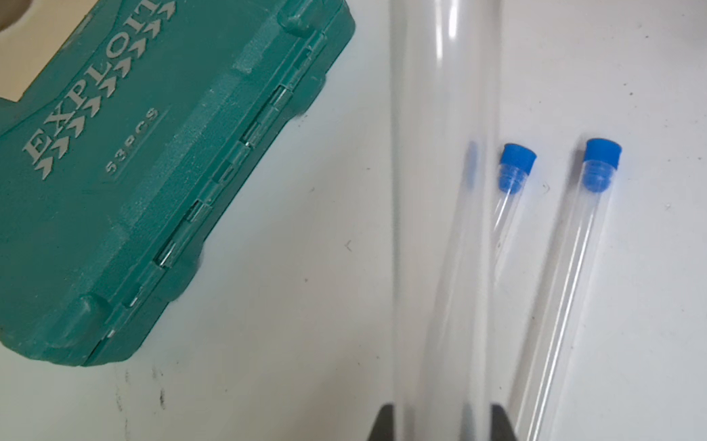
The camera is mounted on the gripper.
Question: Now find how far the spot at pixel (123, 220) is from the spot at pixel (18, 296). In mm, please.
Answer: ~61 millimeters

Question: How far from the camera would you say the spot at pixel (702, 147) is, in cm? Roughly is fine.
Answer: ~17 centimeters

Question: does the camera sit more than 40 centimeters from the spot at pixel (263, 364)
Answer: no

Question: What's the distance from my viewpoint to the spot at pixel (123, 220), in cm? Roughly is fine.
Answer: ~25 centimeters

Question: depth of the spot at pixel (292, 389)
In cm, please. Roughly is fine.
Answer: ~24 centimeters

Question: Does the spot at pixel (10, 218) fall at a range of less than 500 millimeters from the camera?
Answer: yes

